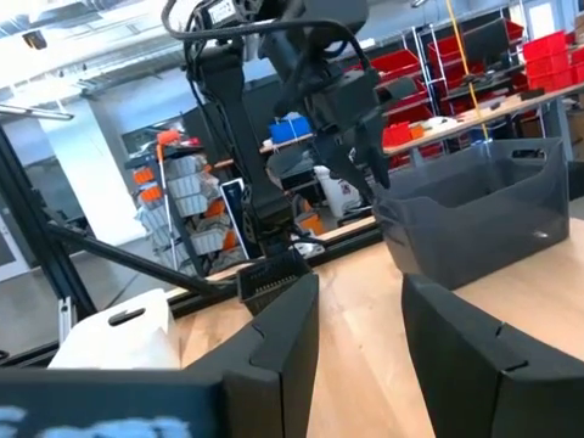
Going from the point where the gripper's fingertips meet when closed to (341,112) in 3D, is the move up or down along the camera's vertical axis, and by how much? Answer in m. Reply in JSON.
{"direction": "up", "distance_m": 0.129}

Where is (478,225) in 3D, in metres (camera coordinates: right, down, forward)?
(0.202, 0.007, 0.407)

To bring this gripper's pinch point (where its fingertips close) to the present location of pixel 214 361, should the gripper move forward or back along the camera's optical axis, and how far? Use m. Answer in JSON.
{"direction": "back", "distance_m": 0.048}

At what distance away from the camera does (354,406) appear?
341mm

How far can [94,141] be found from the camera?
186.72 inches

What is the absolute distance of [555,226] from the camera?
410mm

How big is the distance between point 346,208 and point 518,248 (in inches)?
121.99

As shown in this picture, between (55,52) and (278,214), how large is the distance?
13.060ft

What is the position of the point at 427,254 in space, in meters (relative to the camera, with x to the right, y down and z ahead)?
(0.148, 0.039, 0.415)

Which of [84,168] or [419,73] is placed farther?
[84,168]

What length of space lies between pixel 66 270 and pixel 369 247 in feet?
1.657

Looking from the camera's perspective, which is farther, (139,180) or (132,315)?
(139,180)

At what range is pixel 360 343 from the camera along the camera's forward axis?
1.407 ft

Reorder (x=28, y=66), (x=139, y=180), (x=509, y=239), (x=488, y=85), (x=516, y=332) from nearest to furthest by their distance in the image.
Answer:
(x=516, y=332) → (x=509, y=239) → (x=139, y=180) → (x=488, y=85) → (x=28, y=66)

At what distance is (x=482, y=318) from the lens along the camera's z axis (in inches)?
2.86

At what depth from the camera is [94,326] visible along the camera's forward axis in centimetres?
58.2

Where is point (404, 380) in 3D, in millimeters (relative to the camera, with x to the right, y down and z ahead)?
(103, 147, 350)

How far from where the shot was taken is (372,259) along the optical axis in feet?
2.101

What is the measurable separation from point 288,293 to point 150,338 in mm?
468

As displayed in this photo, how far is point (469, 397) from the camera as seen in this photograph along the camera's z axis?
0.212 ft

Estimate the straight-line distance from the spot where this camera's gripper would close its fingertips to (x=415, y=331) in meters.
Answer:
0.022

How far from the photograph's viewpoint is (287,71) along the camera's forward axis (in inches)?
16.47

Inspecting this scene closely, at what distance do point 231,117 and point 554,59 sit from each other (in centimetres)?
246.3

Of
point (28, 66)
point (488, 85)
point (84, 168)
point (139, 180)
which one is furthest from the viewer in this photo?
point (84, 168)

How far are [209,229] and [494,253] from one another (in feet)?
7.523

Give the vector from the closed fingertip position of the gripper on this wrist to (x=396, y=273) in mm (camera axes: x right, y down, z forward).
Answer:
(134, 60, 455)
